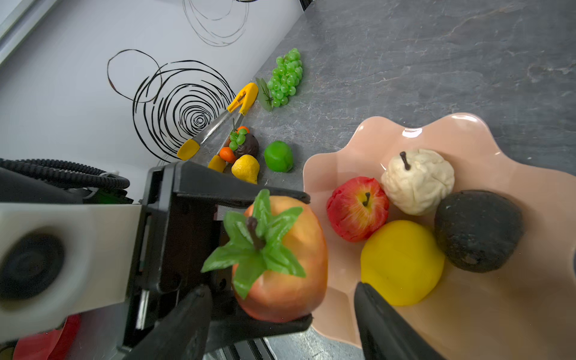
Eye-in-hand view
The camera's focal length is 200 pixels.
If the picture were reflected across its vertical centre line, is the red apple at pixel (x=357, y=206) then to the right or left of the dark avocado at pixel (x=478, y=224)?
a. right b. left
a

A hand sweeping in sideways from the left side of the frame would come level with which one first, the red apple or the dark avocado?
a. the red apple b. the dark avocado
a

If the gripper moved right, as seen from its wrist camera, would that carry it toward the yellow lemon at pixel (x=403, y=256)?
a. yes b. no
a

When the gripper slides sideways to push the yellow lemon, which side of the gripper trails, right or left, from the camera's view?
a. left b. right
a

